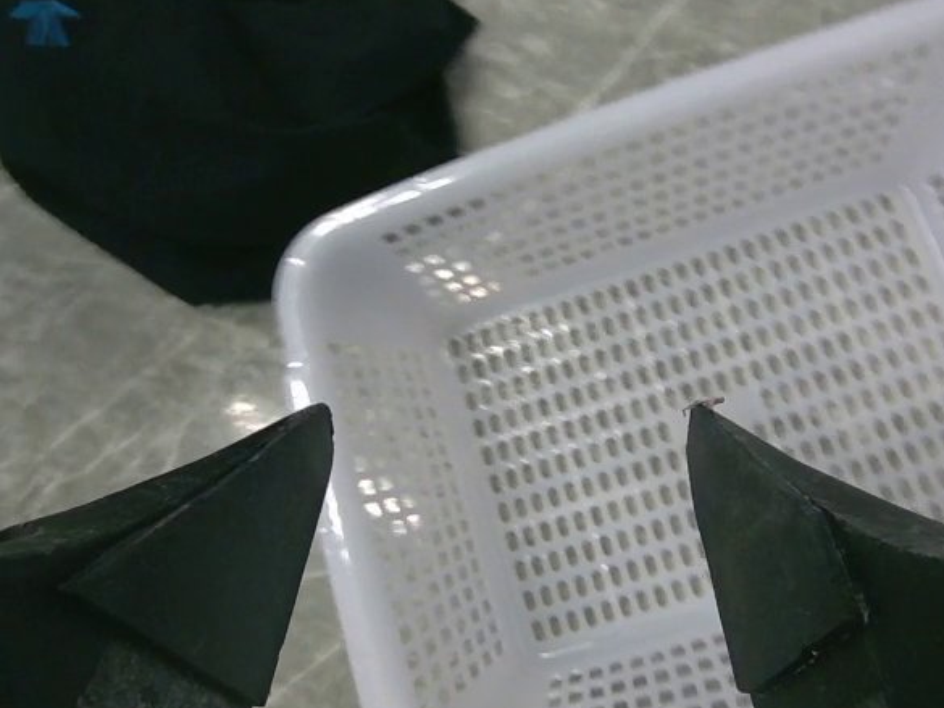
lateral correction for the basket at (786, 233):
right
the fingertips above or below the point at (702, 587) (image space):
above
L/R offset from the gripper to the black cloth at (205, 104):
left: 156 millimetres
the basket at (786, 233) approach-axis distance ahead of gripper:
189 millimetres
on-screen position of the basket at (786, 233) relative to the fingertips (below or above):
above
